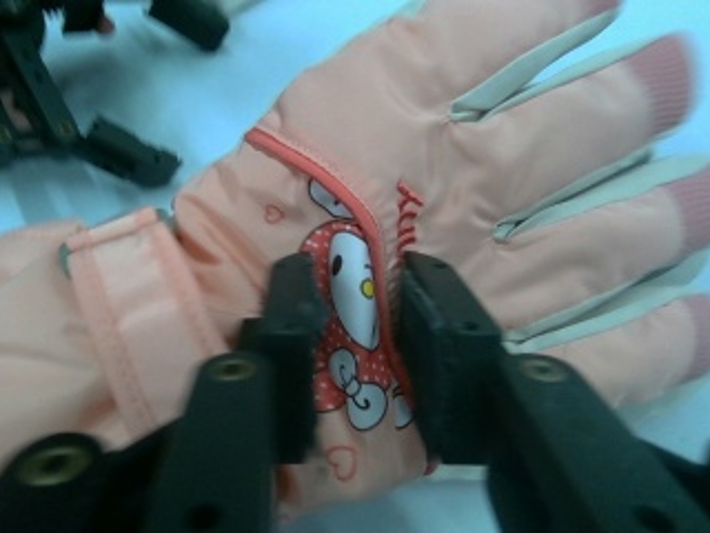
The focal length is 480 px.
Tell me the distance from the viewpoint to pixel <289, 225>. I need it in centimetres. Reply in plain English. The depth of pixel <289, 225> is 12cm.
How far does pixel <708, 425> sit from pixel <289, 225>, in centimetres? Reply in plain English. As the crow flies, pixel <289, 225> to pixel <708, 425> is 15cm.
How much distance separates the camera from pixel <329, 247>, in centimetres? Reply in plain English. The z-distance from the camera to pixel <329, 247> is 11cm.
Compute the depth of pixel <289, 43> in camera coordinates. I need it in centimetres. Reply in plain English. In this image, the depth of pixel <289, 43> is roughly 26cm.
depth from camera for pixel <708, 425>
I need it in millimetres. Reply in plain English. Pixel <708, 425> lies at roughly 162mm from the camera.
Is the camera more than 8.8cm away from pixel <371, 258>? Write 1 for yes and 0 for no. 1
